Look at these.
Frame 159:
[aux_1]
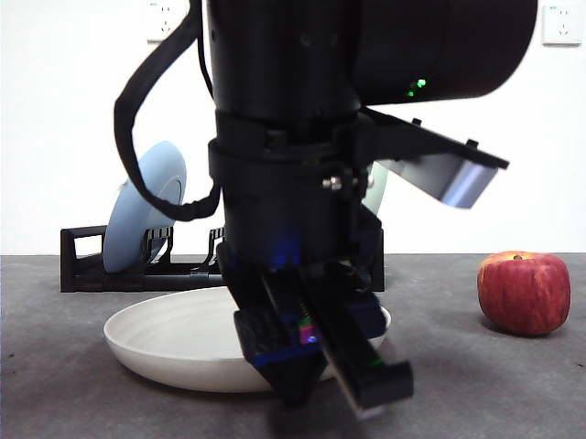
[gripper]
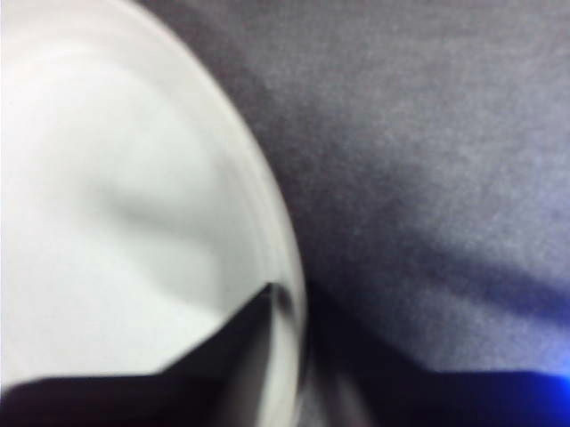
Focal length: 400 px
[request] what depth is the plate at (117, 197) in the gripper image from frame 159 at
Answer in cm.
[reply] 15.0 cm.
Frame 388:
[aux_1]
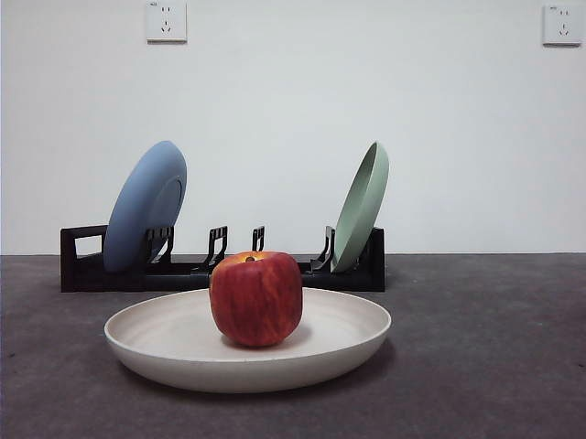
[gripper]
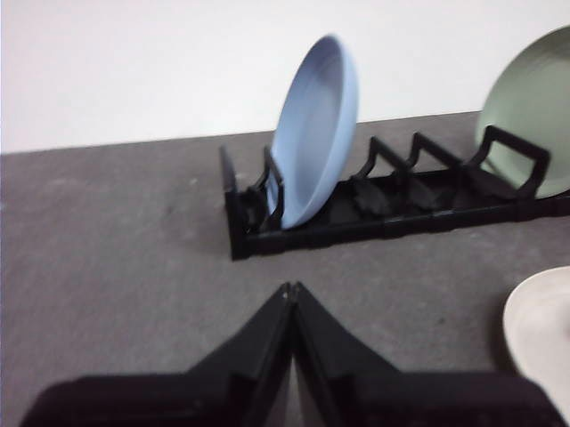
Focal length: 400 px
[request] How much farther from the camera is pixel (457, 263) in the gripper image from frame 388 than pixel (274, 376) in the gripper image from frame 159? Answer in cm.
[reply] 25.4 cm.
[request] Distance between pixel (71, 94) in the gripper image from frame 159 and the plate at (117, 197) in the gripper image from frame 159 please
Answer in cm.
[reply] 4.2 cm.
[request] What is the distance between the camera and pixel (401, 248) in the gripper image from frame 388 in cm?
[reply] 41.1 cm.
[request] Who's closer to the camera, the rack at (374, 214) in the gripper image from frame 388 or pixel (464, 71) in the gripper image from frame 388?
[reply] The rack at (374, 214) in the gripper image from frame 388.
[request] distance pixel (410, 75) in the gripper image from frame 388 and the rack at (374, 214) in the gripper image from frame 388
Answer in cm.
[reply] 44.7 cm.
